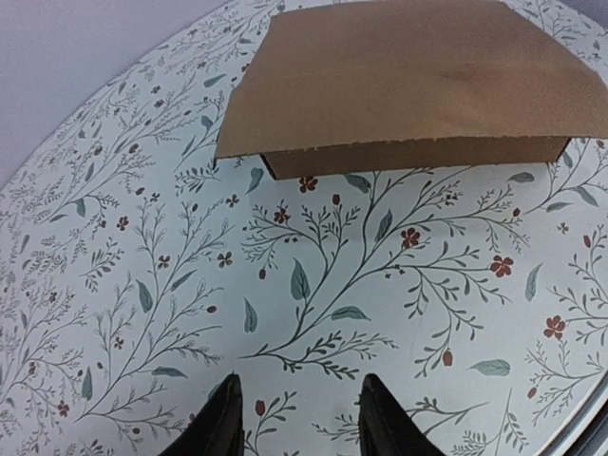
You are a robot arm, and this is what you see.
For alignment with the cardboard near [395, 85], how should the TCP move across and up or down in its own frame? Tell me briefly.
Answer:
Move 5.3 centimeters to the right and 8.8 centimeters up.
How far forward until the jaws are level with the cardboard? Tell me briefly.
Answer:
Roughly 12.3 centimeters ahead of the tips.
